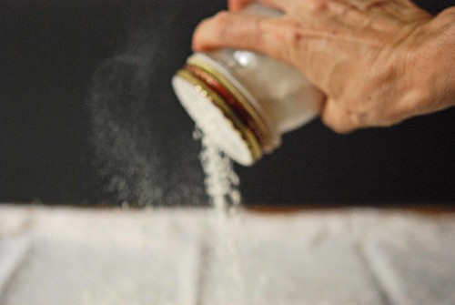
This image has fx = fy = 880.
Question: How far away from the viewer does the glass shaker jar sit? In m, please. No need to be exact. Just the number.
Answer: 0.51

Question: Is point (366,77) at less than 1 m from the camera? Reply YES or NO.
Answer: YES

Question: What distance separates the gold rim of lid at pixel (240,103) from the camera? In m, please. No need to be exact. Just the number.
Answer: 0.50

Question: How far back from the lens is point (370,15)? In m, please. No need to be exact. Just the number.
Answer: 0.50

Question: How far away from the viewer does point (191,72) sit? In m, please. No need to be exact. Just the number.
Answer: 0.52

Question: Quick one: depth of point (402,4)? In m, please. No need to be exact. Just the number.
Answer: 0.51

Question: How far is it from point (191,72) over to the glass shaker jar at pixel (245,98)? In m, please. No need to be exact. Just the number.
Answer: 0.04

